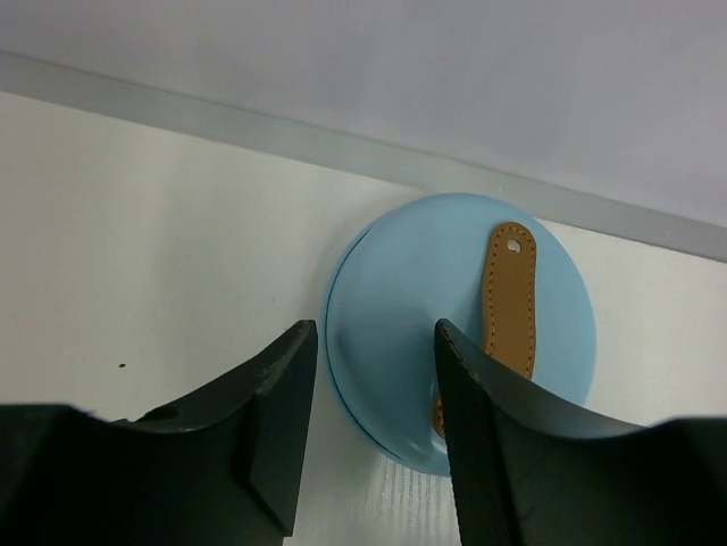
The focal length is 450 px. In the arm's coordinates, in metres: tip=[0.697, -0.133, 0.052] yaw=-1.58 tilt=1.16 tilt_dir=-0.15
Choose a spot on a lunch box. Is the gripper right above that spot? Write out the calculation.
Lunch box: at (403, 296)
Where the gripper would land: (365, 333)
Error right in the picture ≈ 0.014 m
Error up in the picture ≈ 0.014 m
Picture right, in the arm's axes = (cos(yaw), sin(yaw)) = (cos(-1.58), sin(-1.58)) = (-0.009, -1.000)
Picture up, in the arm's axes = (-sin(yaw), cos(yaw)) = (1.000, -0.009)
Move = error right × picture right + error up × picture up = 0.014 × (-0.009, -1.000) + 0.014 × (1.000, -0.009) = (0.014, -0.014) m
Goal = tip + move = (0.697, -0.133) + (0.014, -0.014) = (0.711, -0.147) m
Length of the move = √(0.014² + (-0.014)²) = 0.01980 m
Lined up (within 0.02 m)? 0.01980 < 0.02, so yes
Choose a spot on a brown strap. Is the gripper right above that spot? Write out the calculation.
Brown strap: at (510, 298)
Where the gripper would land: (365, 333)
Error right in the picture ≈ 0.054 m
Error up in the picture ≈ 0.014 m
Picture right, in the arm's axes = (cos(yaw), sin(yaw)) = (cos(-1.58), sin(-1.58)) = (-0.009, -1.000)
Picture up, in the arm's axes = (-sin(yaw), cos(yaw)) = (1.000, -0.009)
Move = error right × picture right + error up × picture up = 0.054 × (-0.009, -1.000) + 0.014 × (1.000, -0.009) = (0.014, -0.054) m
Goal = tip + move = (0.697, -0.133) + (0.014, -0.054) = (0.711, -0.187) m
Length of the move = √(0.014² + (-0.054)²) = 0.056 m
Lined up (within 0.02 m)? 0.056 ≥ 0.02, so no
